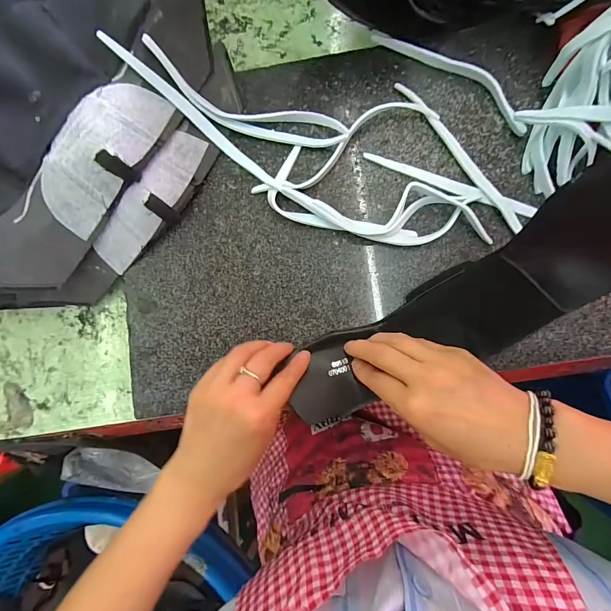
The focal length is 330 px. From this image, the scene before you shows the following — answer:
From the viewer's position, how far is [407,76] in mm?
333

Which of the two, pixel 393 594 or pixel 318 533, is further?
pixel 318 533

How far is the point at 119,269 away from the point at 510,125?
40.6 cm

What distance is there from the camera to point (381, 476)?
1.101 feet

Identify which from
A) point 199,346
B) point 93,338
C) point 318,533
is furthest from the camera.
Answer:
point 93,338

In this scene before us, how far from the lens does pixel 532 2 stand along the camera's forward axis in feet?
1.010

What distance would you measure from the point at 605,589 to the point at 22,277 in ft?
1.588

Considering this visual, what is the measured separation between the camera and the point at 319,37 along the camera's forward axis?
380mm

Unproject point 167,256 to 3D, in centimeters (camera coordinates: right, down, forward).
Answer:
(-13.8, -4.9, 33.2)

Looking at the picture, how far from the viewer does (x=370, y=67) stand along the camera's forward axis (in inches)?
13.28

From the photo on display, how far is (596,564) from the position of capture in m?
0.223

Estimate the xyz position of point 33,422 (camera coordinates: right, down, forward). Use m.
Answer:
(-0.290, 0.125, 0.354)

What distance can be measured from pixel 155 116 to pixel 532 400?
384mm

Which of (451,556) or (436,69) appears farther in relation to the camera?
(436,69)

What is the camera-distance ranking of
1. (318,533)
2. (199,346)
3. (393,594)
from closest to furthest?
(393,594), (318,533), (199,346)

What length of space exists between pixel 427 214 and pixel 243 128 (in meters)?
0.201

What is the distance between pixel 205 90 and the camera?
32.6 cm

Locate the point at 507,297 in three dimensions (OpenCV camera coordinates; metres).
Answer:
(0.153, -0.006, 0.252)

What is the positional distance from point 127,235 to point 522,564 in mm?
398

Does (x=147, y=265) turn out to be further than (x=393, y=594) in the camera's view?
Yes

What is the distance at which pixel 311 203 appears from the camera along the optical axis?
1.031 ft

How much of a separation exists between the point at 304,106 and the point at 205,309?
230 millimetres

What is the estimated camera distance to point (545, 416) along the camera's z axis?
8.43 inches
